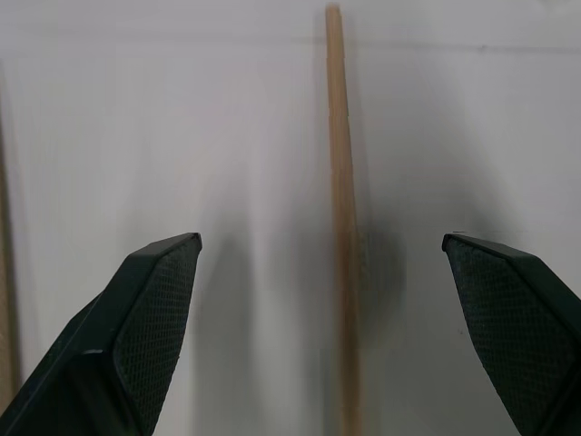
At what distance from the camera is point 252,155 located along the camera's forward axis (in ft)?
0.42

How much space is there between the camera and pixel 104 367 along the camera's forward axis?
0.06 m

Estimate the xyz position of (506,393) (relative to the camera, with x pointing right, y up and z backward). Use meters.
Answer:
(0.045, -0.036, -0.073)

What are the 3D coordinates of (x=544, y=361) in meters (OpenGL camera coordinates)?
(0.045, -0.025, -0.062)

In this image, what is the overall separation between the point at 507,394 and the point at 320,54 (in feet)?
0.45

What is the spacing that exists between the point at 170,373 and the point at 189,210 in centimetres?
5.9

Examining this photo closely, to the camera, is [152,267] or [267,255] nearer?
[152,267]

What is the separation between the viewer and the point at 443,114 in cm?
13.8

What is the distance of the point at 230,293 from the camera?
4.42 inches

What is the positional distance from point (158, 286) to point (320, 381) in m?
0.06

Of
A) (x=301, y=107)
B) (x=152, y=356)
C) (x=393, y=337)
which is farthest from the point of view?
(x=301, y=107)

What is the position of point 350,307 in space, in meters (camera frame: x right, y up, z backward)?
(0.019, -0.026, -0.107)

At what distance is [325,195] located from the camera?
122mm

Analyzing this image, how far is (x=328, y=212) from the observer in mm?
120

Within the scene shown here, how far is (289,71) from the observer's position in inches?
5.79

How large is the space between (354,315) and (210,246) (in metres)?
0.05

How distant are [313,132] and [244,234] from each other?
0.152ft

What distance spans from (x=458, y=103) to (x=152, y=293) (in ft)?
0.43

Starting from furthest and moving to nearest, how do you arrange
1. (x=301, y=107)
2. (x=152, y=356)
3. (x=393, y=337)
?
(x=301, y=107), (x=393, y=337), (x=152, y=356)

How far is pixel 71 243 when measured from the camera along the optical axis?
0.12m

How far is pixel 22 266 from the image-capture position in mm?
115

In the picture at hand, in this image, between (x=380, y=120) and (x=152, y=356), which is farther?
(x=380, y=120)

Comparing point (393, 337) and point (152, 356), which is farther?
point (393, 337)
